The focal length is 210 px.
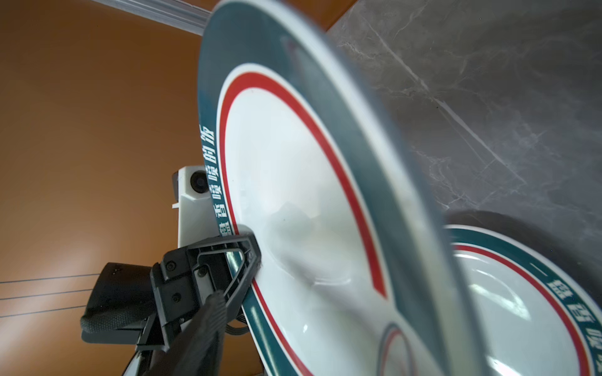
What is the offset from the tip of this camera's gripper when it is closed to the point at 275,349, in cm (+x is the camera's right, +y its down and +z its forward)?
(-1.1, 5.2, 4.4)

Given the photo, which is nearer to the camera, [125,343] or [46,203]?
[125,343]

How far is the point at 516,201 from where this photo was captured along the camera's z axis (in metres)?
0.197

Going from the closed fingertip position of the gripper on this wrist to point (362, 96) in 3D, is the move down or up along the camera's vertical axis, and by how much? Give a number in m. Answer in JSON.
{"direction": "up", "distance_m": 0.067}

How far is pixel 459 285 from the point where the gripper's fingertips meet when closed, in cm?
7.0

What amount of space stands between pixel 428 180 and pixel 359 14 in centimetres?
34.7

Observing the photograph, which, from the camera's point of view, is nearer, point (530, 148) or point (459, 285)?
point (459, 285)

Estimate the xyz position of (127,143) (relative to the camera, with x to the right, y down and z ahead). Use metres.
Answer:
(-0.417, -0.089, 0.528)

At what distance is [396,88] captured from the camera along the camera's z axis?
329 mm

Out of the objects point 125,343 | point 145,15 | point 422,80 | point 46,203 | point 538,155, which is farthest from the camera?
point 145,15

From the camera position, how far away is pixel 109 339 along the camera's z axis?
203 mm

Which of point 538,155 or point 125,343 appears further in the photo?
point 125,343

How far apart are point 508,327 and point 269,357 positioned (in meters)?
0.217

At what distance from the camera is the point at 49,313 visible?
0.490 metres

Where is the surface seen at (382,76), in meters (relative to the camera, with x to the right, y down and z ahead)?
(0.150, -0.167, 0.355)

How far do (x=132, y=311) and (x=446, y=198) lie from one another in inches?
14.00

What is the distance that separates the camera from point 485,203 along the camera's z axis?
8.60 inches

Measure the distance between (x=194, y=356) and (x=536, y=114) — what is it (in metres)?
0.298

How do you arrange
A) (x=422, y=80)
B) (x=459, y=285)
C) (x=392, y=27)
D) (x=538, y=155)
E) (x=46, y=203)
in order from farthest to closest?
(x=46, y=203), (x=392, y=27), (x=422, y=80), (x=538, y=155), (x=459, y=285)

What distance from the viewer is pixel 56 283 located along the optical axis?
1.611 feet

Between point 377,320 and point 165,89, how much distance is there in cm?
66.0

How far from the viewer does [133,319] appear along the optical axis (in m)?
0.204

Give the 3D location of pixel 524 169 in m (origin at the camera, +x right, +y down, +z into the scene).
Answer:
(0.212, -0.011, 0.194)

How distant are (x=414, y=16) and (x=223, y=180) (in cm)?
35.7

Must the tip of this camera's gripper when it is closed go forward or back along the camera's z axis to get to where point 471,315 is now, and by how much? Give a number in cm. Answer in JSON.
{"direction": "back", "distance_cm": 5.2}

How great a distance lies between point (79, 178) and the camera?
1.624 ft

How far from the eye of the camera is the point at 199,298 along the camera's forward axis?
170mm
